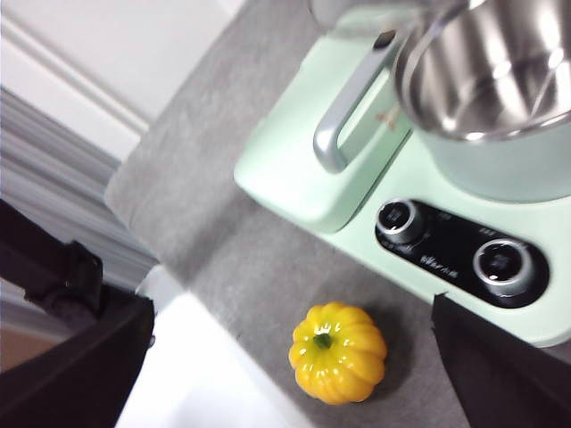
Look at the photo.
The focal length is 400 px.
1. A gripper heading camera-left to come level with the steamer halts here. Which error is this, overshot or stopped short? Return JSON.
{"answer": "overshot"}
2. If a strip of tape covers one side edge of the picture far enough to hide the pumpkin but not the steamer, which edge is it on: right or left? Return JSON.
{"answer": "left"}
